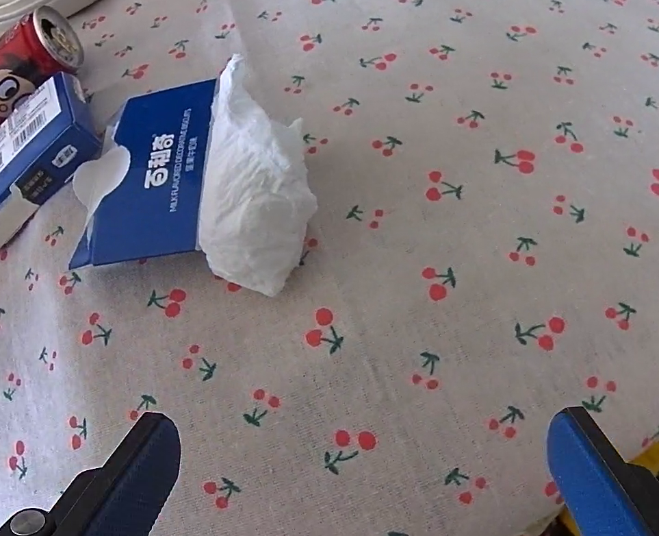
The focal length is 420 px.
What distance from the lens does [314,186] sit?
20.5 cm

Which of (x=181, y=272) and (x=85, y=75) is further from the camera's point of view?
(x=85, y=75)

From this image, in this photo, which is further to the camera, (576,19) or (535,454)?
(576,19)

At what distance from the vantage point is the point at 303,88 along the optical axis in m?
0.232

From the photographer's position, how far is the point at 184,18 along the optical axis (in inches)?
10.86

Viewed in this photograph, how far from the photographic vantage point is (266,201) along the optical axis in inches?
6.12

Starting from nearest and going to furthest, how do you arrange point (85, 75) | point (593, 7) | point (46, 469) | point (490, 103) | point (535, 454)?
point (535, 454) < point (46, 469) < point (490, 103) < point (593, 7) < point (85, 75)

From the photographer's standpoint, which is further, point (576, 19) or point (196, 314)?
point (576, 19)

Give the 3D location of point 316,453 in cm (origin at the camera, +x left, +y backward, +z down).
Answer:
(0.5, -15.9, 6.1)

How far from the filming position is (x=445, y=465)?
15.0 cm

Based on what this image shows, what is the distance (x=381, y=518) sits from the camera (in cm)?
14.6

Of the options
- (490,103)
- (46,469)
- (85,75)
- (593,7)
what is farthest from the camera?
(85,75)

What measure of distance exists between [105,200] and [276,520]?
139 millimetres

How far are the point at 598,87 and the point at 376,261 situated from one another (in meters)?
0.141

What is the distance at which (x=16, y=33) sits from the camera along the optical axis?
0.723 ft

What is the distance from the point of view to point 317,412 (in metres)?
0.165

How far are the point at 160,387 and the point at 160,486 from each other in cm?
8.2

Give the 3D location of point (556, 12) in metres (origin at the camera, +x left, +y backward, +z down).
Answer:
(-0.123, -0.233, -0.142)

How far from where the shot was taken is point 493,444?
5.91 inches

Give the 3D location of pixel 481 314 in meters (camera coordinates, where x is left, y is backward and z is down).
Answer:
(-0.053, -0.170, 0.016)

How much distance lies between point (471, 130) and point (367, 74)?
6.0 centimetres

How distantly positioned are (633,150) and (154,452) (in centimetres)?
21.3

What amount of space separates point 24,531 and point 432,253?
0.156 metres
